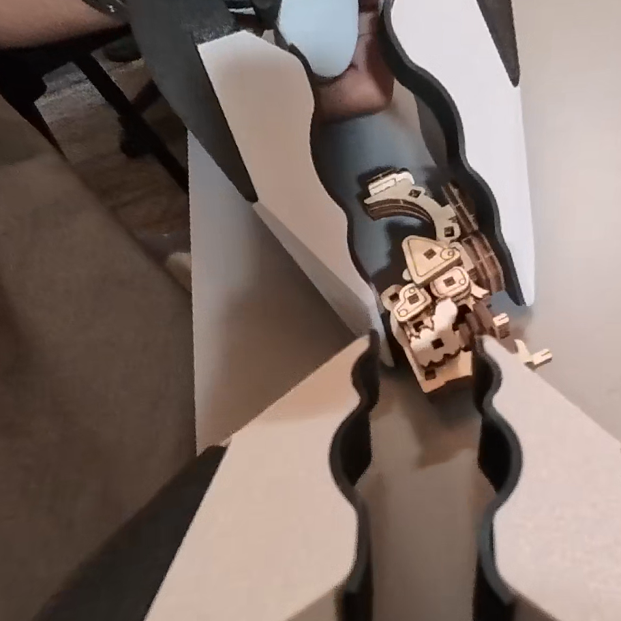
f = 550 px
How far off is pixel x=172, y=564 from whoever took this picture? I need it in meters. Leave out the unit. 0.075
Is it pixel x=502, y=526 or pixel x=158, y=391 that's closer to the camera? pixel x=502, y=526
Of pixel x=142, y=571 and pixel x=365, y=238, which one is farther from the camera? pixel x=365, y=238
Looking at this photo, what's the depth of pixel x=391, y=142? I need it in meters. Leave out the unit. 0.242
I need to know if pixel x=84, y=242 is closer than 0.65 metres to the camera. yes
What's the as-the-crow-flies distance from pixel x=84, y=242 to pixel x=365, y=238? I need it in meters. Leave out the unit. 0.125
